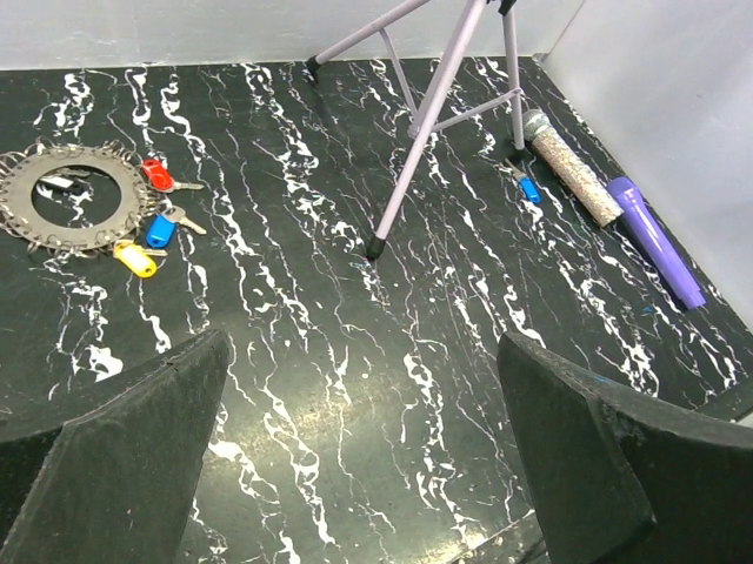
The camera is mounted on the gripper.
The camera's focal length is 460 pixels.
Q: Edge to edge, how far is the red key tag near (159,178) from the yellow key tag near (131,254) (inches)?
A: 3.2
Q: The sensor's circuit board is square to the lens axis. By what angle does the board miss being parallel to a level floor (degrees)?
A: 35
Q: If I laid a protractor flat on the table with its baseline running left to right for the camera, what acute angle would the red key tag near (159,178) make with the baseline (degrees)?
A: 49
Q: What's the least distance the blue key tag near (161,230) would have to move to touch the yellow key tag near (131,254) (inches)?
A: 0.4
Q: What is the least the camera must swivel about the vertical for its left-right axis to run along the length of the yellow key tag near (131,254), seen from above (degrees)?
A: 35
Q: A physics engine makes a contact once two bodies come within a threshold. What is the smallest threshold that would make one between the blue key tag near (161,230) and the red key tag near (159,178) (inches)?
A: 1.5
